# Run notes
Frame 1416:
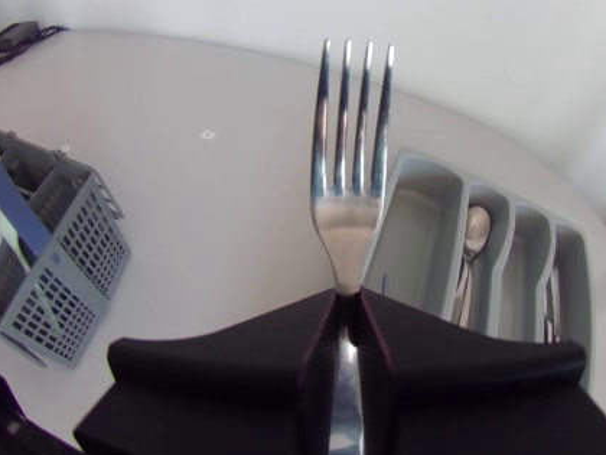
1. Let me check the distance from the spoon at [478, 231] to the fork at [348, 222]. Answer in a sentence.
The spoon at [478, 231] and the fork at [348, 222] are 31.4 centimetres apart.
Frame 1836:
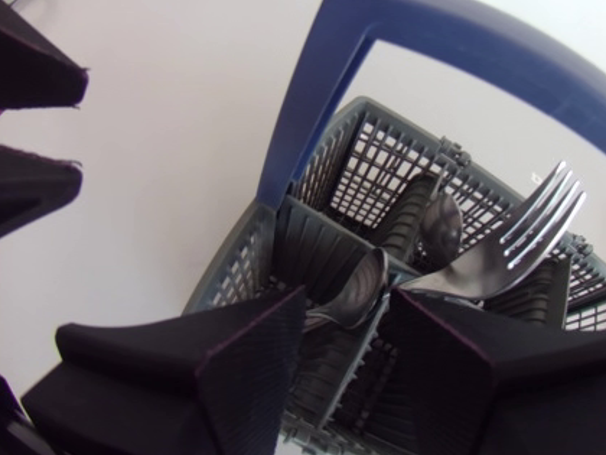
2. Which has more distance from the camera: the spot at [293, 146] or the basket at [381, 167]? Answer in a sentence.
In this photo, of the basket at [381, 167] and the spot at [293, 146], the more distant one is the basket at [381, 167].
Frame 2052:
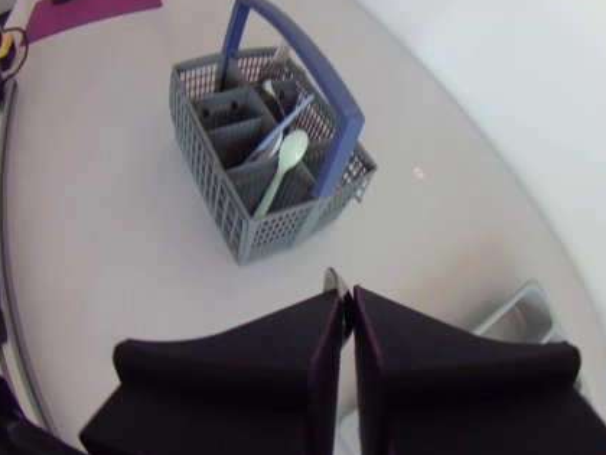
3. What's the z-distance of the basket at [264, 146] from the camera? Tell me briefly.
The basket at [264, 146] is at a depth of 31.1 centimetres.
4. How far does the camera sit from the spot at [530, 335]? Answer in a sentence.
The estimated depth of the spot at [530, 335] from the camera is 39.8 centimetres.
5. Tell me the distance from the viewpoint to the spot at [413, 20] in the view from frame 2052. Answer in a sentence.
Along the camera's viewing axis, the spot at [413, 20] in the view from frame 2052 is 68.0 centimetres out.
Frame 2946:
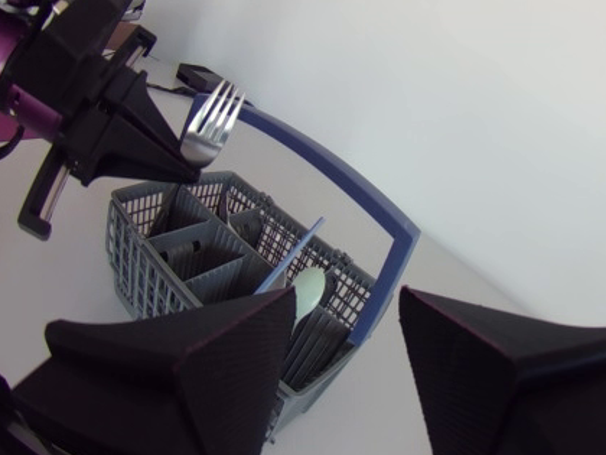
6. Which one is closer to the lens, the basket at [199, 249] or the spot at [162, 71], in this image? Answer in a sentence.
Looking at the basket at [199, 249] and the spot at [162, 71], the camera sits closer to the basket at [199, 249].
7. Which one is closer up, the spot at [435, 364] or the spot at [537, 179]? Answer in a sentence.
The spot at [435, 364] and the spot at [537, 179] differ in depth, and the closer of them is the spot at [435, 364].
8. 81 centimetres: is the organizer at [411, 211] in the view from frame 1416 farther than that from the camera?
nope
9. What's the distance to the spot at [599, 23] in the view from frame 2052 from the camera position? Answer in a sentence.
The spot at [599, 23] in the view from frame 2052 is at a depth of 31.8 centimetres.
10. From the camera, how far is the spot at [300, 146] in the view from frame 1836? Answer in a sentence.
The camera is separated from the spot at [300, 146] in the view from frame 1836 by 8.7 centimetres.
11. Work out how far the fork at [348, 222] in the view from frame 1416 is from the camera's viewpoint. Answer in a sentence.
Relative to the camera, the fork at [348, 222] in the view from frame 1416 sits at a depth of 9.4 centimetres.
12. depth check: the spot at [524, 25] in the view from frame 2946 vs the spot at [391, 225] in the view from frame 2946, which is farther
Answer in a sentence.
Of the spot at [524, 25] in the view from frame 2946 and the spot at [391, 225] in the view from frame 2946, the one sitting further away is the spot at [524, 25] in the view from frame 2946.
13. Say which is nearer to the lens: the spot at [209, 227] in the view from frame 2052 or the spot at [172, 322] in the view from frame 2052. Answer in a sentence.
Between the spot at [172, 322] in the view from frame 2052 and the spot at [209, 227] in the view from frame 2052, the nearer to the camera turns out to be the spot at [172, 322] in the view from frame 2052.
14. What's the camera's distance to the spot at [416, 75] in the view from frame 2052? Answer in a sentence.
Measured from the camera, the spot at [416, 75] in the view from frame 2052 is 67.0 centimetres away.
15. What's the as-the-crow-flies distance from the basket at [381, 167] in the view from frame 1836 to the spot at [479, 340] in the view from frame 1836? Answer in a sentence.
The real-world distance between the basket at [381, 167] in the view from frame 1836 and the spot at [479, 340] in the view from frame 1836 is approximately 14.1 centimetres.
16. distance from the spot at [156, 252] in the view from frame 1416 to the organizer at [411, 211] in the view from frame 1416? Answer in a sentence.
From the spot at [156, 252] in the view from frame 1416 to the organizer at [411, 211] in the view from frame 1416 it is 29.4 centimetres.
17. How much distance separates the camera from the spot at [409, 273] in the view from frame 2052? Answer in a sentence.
The picture puts the spot at [409, 273] in the view from frame 2052 at a depth of 41.9 centimetres.
